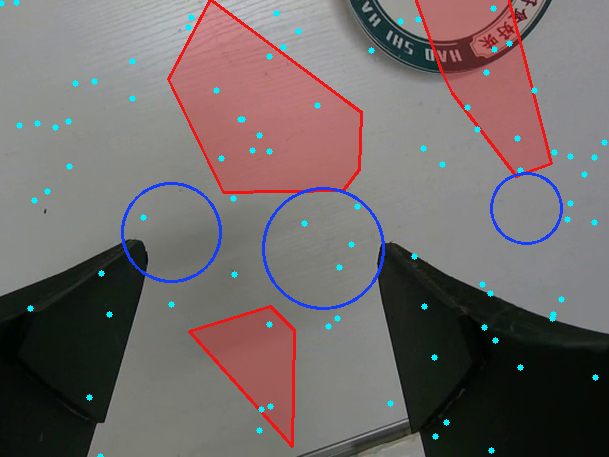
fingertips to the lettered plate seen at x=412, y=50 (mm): 247
